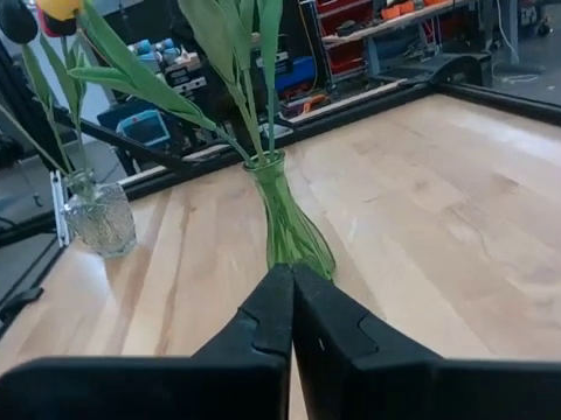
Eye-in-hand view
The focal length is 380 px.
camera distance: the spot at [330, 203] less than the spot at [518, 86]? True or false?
true
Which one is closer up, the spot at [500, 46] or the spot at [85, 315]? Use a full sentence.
Of the spot at [500, 46] and the spot at [85, 315], the one in front from the camera's view is the spot at [85, 315].
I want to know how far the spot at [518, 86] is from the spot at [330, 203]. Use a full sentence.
Going straight from the spot at [518, 86] to the spot at [330, 203] covers 309.5 cm.
